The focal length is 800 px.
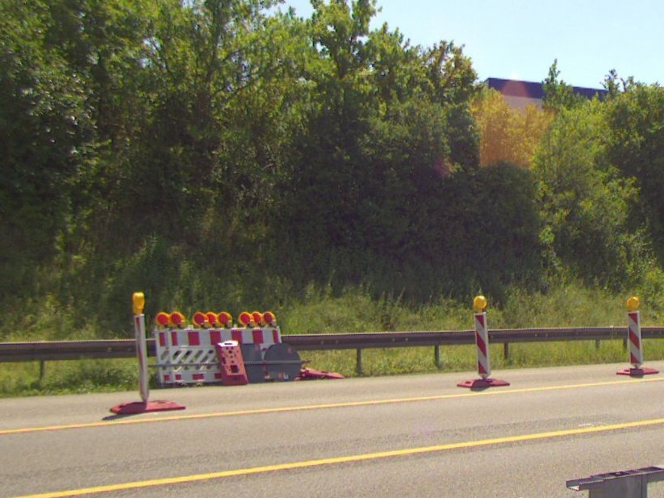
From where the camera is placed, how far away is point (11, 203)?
2009 centimetres

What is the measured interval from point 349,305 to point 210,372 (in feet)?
21.7

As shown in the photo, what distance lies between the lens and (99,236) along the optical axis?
2065 cm

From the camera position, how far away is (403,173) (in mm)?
24034

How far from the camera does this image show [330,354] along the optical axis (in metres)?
16.0

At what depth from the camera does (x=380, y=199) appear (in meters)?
23.8

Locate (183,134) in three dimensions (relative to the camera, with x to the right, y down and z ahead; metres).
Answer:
(-4.18, -3.15, 23.98)

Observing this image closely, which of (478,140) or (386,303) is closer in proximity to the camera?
(386,303)

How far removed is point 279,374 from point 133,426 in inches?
217

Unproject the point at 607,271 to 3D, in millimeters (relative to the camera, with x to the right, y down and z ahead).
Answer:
(9645, 739, 27071)

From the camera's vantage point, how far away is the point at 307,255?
22604 mm

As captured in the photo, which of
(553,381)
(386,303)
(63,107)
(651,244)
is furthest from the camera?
(651,244)

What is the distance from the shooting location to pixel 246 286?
20.2 metres

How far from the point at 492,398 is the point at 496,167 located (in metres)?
16.4

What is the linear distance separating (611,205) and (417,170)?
8227 mm

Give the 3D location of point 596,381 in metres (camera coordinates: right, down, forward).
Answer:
(4.75, 2.27, 13.84)

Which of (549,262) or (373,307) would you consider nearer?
(373,307)

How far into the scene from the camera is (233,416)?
1024 cm

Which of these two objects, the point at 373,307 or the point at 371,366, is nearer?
the point at 371,366

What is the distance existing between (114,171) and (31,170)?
8.40 feet

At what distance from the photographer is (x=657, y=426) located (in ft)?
29.4

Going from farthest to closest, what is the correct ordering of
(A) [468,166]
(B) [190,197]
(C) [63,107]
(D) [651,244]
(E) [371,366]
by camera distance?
1. (D) [651,244]
2. (A) [468,166]
3. (B) [190,197]
4. (C) [63,107]
5. (E) [371,366]

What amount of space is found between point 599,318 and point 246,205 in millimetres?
10986
